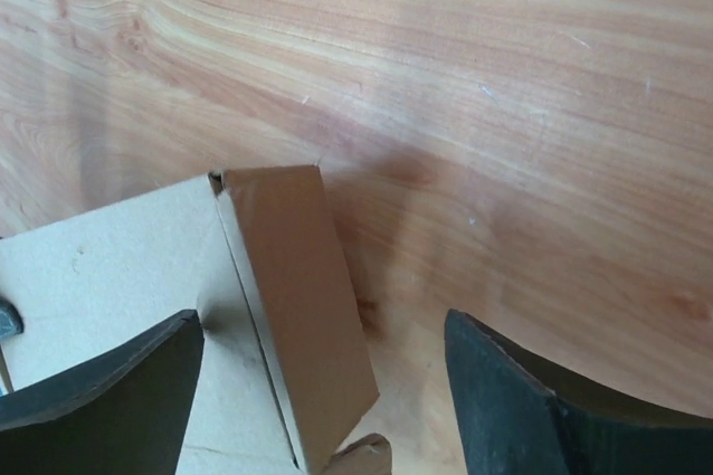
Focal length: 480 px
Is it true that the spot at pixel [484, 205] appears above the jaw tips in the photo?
yes
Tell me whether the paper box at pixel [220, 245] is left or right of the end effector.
left
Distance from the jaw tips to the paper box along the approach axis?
approximately 1.1 centimeters
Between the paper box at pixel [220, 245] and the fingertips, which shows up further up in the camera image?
the paper box at pixel [220, 245]
